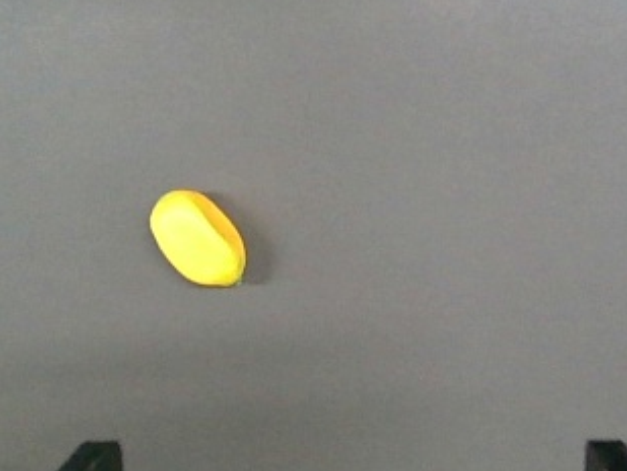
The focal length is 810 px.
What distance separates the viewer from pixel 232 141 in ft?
1.990

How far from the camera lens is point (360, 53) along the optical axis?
58.0cm

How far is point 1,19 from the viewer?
1.995ft

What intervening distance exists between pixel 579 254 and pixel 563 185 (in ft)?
0.180

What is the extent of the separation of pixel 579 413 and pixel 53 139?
1.489ft

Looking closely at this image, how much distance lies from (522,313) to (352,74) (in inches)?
8.78

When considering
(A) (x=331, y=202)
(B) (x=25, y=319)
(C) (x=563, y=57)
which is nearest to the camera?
(C) (x=563, y=57)

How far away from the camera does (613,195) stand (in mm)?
579

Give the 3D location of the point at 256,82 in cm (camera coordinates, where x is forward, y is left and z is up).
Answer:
(59.4, 4.2, 11.3)

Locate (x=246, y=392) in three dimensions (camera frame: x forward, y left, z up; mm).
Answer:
(650, 51, -123)

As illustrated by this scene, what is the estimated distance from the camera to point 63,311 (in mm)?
654

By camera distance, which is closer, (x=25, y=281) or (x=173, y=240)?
(x=173, y=240)

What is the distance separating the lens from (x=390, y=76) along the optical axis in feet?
1.906

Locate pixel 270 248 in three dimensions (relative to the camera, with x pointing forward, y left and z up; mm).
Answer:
(621, 32, -10)

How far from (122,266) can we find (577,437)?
0.389 meters

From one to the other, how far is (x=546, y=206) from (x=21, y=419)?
0.446 m

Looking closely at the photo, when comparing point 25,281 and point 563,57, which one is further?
point 25,281

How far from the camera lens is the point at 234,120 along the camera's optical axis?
60.3 centimetres

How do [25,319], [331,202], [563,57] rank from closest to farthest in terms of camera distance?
[563,57], [331,202], [25,319]

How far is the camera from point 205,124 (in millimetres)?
606

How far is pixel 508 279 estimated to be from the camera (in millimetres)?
603

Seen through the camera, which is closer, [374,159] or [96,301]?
[374,159]

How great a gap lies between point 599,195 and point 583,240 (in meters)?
0.036
